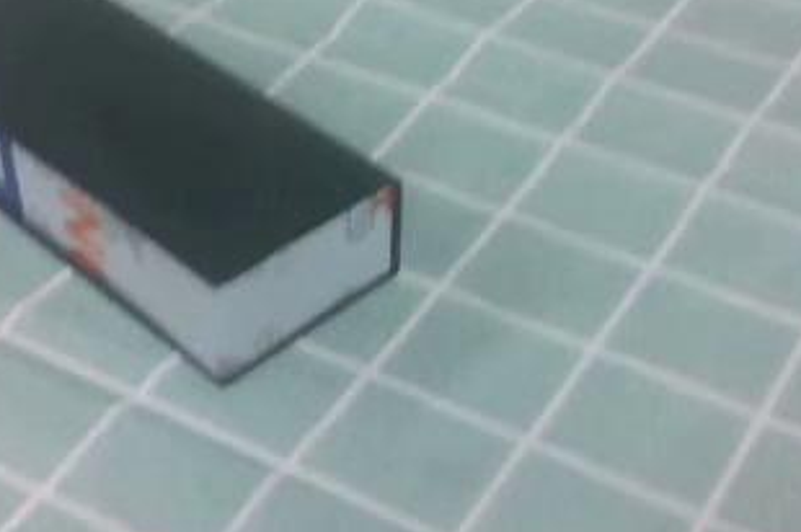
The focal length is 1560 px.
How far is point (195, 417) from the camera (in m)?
0.42
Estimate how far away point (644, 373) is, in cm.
43.2
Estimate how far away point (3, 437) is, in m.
0.41
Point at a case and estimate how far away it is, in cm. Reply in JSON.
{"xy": [133, 127], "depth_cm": 45.0}
